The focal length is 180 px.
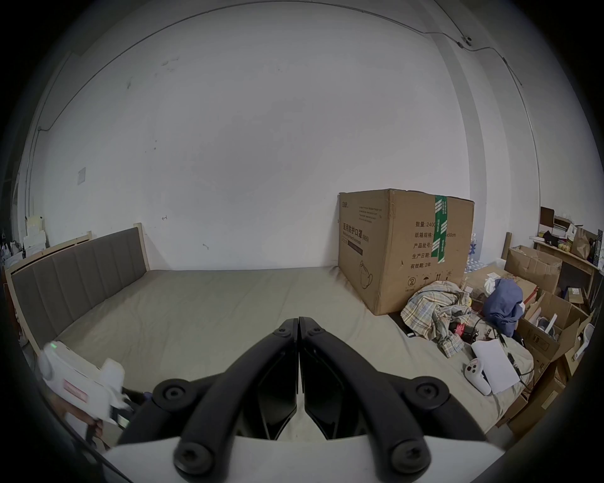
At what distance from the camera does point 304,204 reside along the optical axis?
3.733 ft

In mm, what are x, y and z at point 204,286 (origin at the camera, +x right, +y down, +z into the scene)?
(-557, 252, 907)

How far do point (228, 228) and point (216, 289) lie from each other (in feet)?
1.398

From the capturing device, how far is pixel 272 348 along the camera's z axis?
7.1 cm

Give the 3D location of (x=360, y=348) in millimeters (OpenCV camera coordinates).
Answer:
(186, 339, 488)

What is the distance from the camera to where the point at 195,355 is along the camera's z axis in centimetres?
42.9

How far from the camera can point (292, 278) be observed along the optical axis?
3.401 feet

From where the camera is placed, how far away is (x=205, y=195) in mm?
1060

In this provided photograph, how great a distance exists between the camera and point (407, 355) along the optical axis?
1.385ft

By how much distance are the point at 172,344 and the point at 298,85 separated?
1589mm

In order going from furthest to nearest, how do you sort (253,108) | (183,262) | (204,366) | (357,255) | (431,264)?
(183,262) > (253,108) > (357,255) > (431,264) > (204,366)

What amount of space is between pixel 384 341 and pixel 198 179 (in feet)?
4.404

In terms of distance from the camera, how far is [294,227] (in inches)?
45.89

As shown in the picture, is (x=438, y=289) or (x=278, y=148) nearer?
(x=438, y=289)

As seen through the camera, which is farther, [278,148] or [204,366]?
[278,148]

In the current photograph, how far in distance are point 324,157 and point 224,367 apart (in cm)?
119.4

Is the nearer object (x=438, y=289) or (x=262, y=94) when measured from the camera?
(x=438, y=289)

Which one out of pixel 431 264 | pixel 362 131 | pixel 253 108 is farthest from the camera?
pixel 362 131

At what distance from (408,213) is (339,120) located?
33.86 inches

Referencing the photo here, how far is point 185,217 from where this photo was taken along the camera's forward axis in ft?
3.529

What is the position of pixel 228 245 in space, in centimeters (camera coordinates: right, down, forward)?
(-50.2, 2.0, 115.0)

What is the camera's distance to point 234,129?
3.208ft

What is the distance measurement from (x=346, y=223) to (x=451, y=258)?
617 mm
